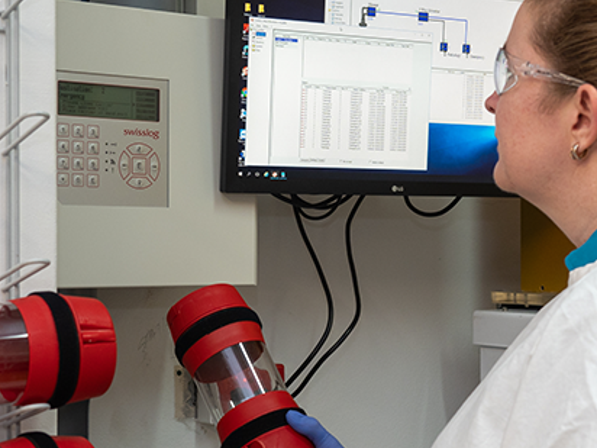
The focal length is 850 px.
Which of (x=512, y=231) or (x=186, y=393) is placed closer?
(x=186, y=393)

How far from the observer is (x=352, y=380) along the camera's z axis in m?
1.82

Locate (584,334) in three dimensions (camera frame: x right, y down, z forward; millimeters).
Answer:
(250, 96, 728)

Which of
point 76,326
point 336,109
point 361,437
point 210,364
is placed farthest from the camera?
point 361,437

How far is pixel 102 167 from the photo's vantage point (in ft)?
4.66

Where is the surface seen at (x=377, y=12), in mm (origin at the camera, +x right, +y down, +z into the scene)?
(144, -382, 1552)

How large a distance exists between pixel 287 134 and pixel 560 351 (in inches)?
33.2

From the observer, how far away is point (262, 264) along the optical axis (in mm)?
1741

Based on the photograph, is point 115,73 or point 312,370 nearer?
point 115,73

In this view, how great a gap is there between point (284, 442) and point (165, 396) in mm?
550

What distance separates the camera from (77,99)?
142cm

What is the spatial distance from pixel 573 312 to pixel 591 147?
0.22 meters

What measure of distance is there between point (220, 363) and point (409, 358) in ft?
2.33

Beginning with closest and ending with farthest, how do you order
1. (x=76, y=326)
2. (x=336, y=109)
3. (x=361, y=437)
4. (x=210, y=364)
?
(x=76, y=326), (x=210, y=364), (x=336, y=109), (x=361, y=437)

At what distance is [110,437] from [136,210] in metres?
0.46

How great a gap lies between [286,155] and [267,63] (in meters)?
0.16

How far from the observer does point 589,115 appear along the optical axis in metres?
0.87

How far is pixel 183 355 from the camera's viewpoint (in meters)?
1.21

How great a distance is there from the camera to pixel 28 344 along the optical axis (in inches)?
34.3

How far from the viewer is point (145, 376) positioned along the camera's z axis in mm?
1638

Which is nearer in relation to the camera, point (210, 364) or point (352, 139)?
point (210, 364)

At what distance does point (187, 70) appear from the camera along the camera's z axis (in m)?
1.47

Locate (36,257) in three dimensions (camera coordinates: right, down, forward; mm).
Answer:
(-299, 39, 995)
